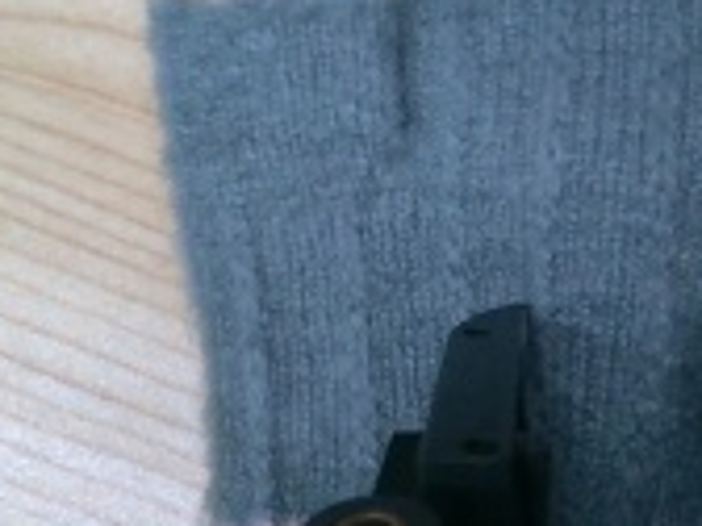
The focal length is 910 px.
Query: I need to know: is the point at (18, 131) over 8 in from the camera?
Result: No.
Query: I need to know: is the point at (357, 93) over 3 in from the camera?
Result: Yes.
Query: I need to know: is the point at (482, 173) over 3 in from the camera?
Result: Yes.
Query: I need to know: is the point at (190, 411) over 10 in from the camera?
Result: No.
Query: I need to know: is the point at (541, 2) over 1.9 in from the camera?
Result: Yes.
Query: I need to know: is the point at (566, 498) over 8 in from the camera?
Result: No.
